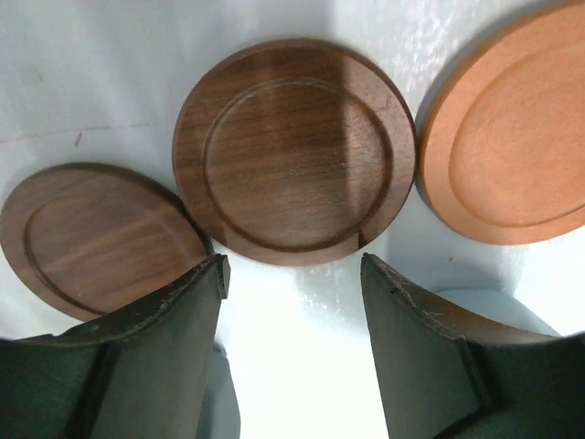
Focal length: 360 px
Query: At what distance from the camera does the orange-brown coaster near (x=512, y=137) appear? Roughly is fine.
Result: 13 centimeters.
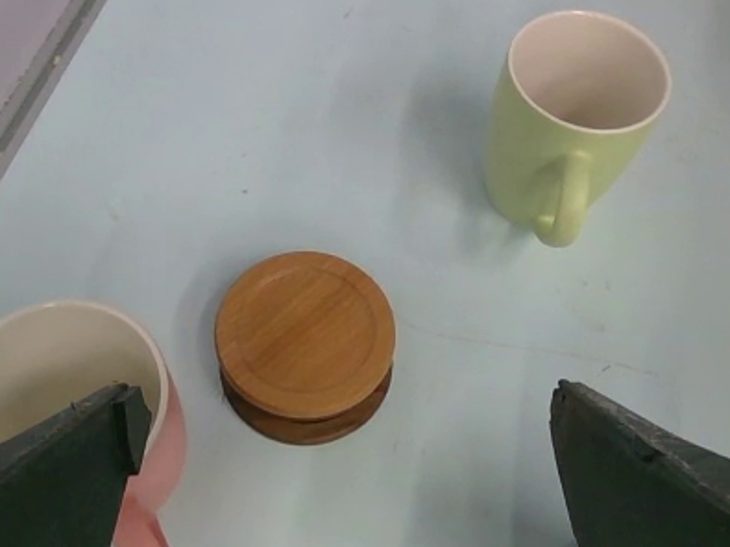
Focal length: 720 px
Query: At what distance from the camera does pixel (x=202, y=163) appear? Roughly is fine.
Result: 44 centimeters.
